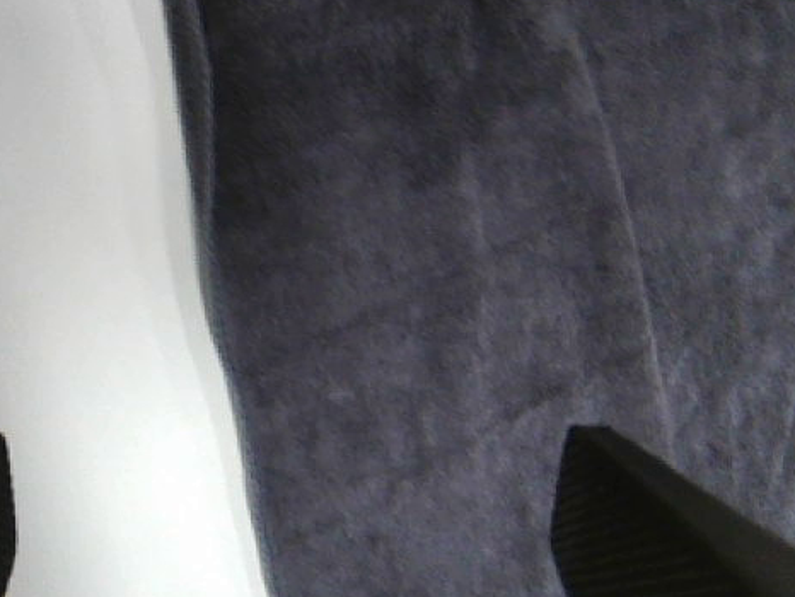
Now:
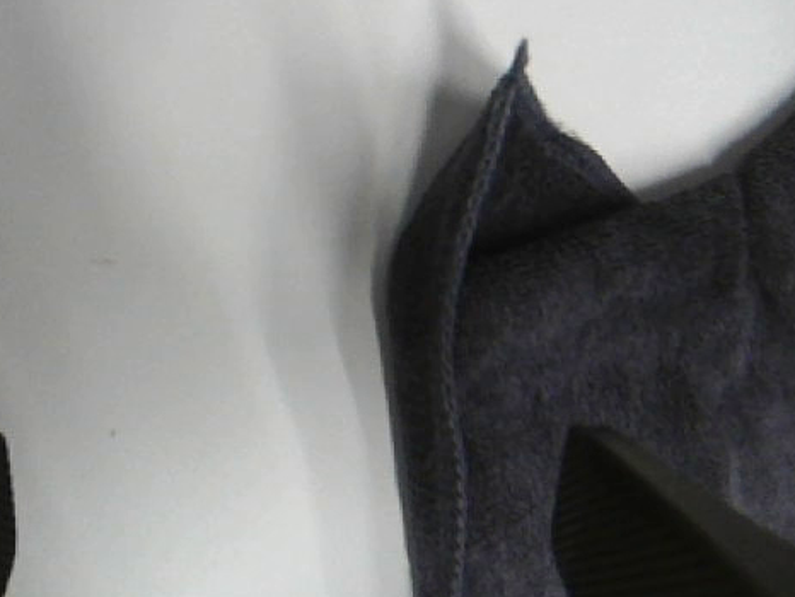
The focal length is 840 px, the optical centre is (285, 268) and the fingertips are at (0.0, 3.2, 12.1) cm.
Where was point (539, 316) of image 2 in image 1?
out of view
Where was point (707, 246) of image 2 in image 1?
out of view
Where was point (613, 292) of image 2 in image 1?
out of view
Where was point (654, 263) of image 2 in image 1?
out of view
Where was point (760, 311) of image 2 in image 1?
[476, 14]
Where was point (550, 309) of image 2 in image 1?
out of view
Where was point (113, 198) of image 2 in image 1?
out of view
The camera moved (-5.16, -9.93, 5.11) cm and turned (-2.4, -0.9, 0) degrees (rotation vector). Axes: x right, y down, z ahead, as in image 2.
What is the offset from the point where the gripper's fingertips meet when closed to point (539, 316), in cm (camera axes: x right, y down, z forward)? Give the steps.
Match in image 1: out of view, so can't triangulate
Depth ≈ 17.7 cm
Right of the camera = (x - centre x) × depth / focal length = (539 - 285) × 17.7 / 840 = 5.4 cm
Down from the camera = (y - centre y) × depth / focal length = (316 - 268) × 17.7 / 840 = 1.0 cm
Offset = (right, down, depth) - fingertips = (5.4, 1.0, 17.7) - (0.0, 3.2, 12.1) = (5.4, -2.2, 5.6) cm
Between the fingers? no
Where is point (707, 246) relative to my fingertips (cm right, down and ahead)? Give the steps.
Match in image 1: out of view, so can't triangulate
Depth ≈ 18.7 cm
Right of the camera = (x - centre x) × depth / focal length = (707 - 285) × 18.7 / 840 = 9.4 cm
Down from the camera = (y - centre y) × depth / focal length = (246 - 268) × 18.7 / 840 = -0.5 cm
Offset = (right, down, depth) - fingertips = (9.4, -0.5, 18.7) - (0.0, 3.2, 12.1) = (9.4, -3.7, 6.6) cm
Between the fingers? no
